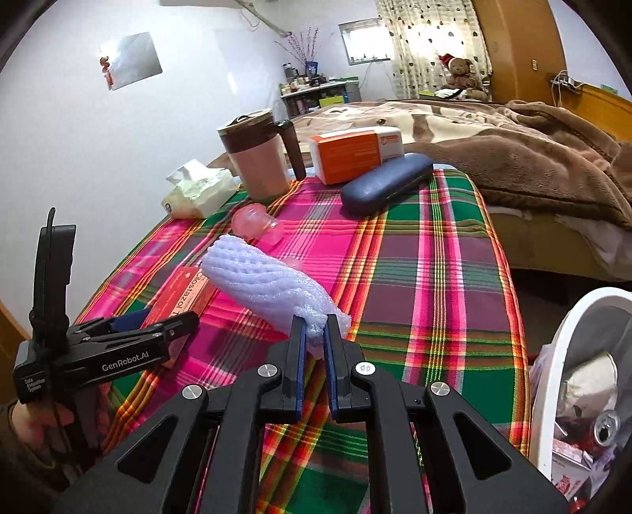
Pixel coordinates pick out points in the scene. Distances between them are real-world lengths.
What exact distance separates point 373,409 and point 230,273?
115 mm

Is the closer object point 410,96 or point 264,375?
point 264,375

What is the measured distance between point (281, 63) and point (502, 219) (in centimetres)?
266.0

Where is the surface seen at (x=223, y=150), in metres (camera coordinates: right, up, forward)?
(-0.640, 0.837, 1.601)

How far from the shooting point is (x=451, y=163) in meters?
0.42

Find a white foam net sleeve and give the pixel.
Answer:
(265, 283)

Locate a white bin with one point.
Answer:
[569,356]

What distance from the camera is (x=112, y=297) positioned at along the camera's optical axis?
282 mm

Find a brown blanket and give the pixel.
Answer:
(533, 158)

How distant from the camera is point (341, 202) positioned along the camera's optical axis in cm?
30.1

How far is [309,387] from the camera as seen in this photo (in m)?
0.14

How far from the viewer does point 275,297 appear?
12.8 centimetres

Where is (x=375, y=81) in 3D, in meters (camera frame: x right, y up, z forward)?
(0.684, 1.882, 1.953)

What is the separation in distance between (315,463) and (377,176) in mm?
289

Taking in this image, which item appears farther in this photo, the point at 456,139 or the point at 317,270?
the point at 456,139

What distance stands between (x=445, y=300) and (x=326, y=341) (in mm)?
107

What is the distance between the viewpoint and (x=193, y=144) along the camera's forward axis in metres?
1.36

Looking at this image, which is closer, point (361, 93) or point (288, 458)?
point (288, 458)

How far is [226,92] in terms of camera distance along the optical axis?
1486 mm

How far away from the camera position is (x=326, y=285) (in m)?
0.20
